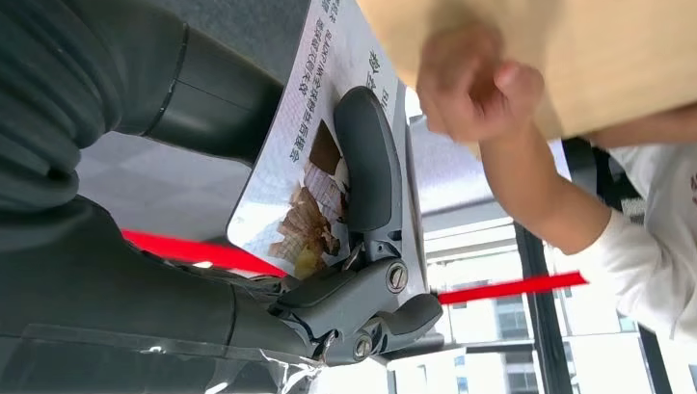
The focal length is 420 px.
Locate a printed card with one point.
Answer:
(298, 154)

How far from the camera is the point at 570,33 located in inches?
13.48

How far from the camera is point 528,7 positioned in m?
0.312

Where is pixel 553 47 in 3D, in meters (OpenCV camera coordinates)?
(0.183, -0.133, 0.359)

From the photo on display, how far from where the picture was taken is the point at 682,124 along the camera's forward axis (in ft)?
1.592

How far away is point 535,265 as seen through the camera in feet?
10.091

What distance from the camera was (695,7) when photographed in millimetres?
321

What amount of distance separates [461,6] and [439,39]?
3.0 centimetres

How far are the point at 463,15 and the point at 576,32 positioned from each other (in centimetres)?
10.6

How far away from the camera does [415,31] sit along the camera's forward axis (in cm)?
33.1

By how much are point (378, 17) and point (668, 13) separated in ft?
0.788

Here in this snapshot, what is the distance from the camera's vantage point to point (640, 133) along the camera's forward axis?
510 millimetres

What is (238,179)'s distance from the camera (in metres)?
2.435

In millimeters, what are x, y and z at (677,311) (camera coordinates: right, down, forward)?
(439, 153, 528)
